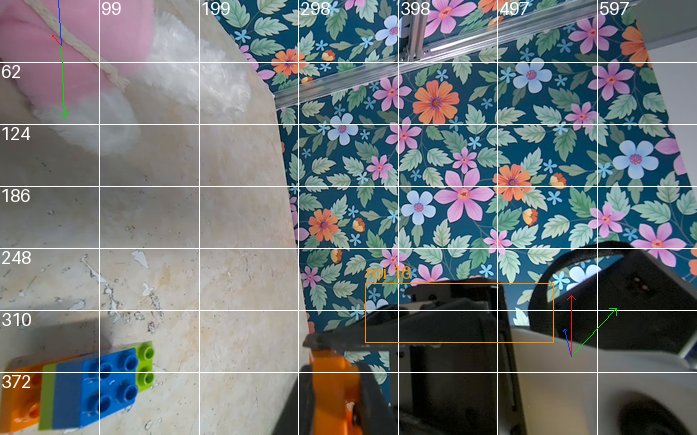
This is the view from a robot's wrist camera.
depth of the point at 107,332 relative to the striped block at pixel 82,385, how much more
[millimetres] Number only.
69
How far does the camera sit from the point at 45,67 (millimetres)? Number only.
161
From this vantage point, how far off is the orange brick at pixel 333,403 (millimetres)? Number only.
75
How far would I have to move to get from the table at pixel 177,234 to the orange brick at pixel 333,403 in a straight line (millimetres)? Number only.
300
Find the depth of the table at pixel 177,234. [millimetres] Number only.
301
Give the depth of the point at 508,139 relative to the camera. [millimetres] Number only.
719
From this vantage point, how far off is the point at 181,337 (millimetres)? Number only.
277
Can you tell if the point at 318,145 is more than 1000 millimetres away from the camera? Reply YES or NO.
NO
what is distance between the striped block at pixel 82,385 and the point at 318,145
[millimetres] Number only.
731
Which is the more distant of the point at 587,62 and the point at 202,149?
point at 587,62
